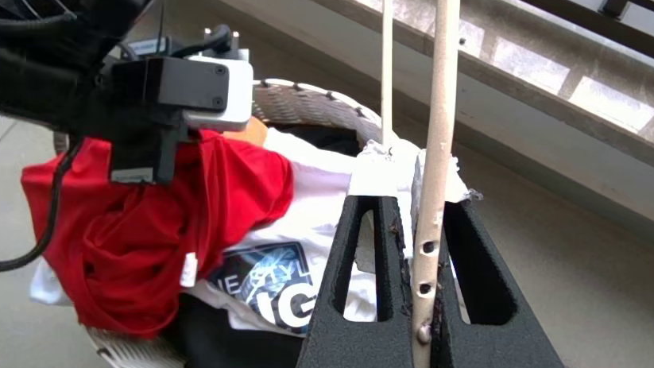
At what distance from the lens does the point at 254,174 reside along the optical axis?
1.592 ft

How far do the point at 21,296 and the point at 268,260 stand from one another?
2.027 ft

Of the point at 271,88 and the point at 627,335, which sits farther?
the point at 627,335

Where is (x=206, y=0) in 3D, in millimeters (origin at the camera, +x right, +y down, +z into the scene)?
(-224, -345, 985)

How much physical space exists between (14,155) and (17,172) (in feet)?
0.118

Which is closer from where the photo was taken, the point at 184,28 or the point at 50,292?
the point at 50,292

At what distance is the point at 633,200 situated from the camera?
0.679 m

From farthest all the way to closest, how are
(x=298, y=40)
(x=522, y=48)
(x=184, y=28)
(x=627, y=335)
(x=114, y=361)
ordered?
(x=184, y=28) → (x=298, y=40) → (x=627, y=335) → (x=522, y=48) → (x=114, y=361)

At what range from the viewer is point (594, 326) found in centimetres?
73.6

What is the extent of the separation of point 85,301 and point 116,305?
0.089 ft

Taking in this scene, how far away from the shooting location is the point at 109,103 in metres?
0.315

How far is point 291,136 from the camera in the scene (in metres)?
0.546

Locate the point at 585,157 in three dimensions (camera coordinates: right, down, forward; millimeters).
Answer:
(340, -35, 659)

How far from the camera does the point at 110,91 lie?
31.3 centimetres

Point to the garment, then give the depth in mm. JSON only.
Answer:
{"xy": [118, 245], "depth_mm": 458}

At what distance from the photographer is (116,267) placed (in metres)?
0.454

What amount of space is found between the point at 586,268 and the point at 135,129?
2.265 feet

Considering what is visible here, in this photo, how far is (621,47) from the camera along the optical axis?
1.886 ft
